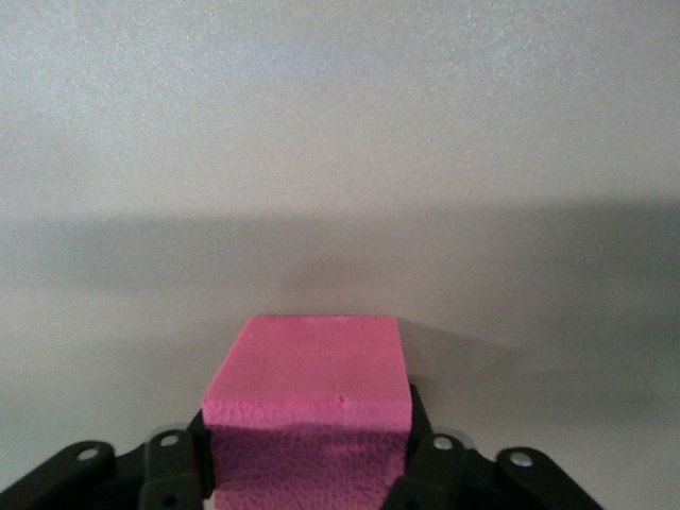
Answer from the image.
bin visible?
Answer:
No.
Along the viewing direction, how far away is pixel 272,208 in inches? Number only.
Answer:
6.2
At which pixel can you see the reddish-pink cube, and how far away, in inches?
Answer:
308,389, 4.7 inches
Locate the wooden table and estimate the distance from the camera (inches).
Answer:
Not in view.
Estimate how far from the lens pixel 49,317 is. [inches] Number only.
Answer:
7.0
